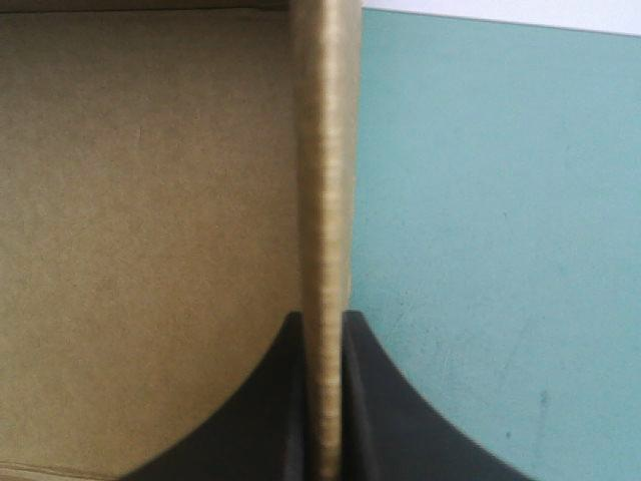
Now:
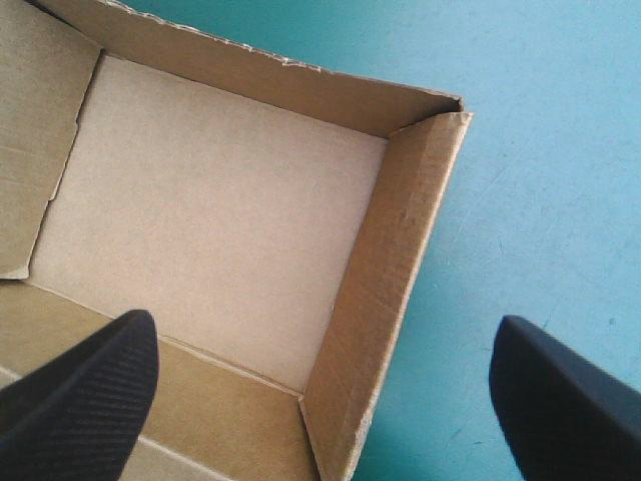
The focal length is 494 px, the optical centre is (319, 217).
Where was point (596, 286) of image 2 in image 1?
[490, 404]
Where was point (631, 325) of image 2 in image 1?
[524, 435]
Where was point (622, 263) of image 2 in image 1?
[506, 382]
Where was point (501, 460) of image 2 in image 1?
out of view
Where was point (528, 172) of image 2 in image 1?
[422, 316]
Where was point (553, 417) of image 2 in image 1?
on the gripper
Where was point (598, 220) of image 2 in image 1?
[481, 349]
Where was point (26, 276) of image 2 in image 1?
out of view
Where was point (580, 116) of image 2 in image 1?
[452, 270]
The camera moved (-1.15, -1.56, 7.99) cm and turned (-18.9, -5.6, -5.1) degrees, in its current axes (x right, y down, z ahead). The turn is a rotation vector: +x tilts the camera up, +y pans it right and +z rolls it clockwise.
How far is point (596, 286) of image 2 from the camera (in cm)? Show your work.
Match in image 1: (490, 404)
Lens distortion: small
Corrected for the turn = (490, 404) rotated by (18.9, 5.6, 5.1) degrees = (522, 252)
Shift in x = 522 - 596 = -74 px
Pixels from centre = 522 - 319 = 203 px
Depth = (focal length * move right - pixels from centre * move ahead) / shift = (494 * (-1.15) - 203 * 7.99) / (-74) = (-568.1 - 1621.97) / (-74) = -2190.07 / (-74) = 29.6 cm
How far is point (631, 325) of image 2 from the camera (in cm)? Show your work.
Match in image 1: (524, 435)
Lens distortion: small
Corrected for the turn = (524, 435) rotated by (18.9, 5.6, 5.1) degrees = (549, 283)
Shift in x = 549 - 631 = -82 px
Pixels from centre = 549 - 319 = 230 px
Depth = (focal length * move right - pixels from centre * move ahead) / shift = (494 * (-1.15) - 230 * 7.99) / (-82) = (-568.1 - 1837.7) / (-82) = -2405.8 / (-82) = 29.3 cm
